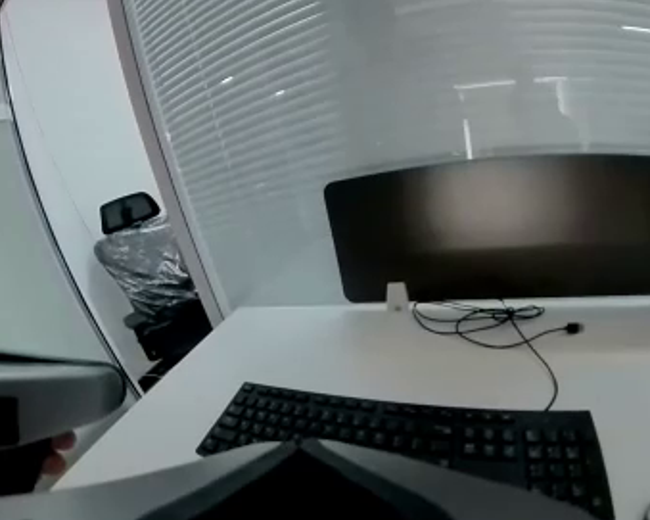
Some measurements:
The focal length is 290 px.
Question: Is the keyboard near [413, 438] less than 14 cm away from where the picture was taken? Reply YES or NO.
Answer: NO

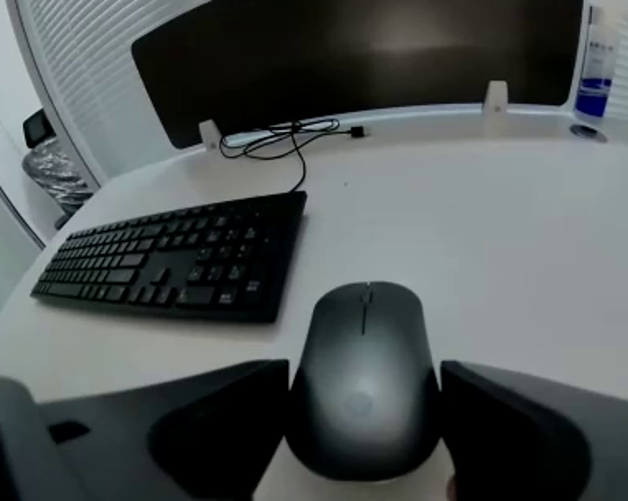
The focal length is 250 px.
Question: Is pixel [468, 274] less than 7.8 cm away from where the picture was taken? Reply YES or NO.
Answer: NO

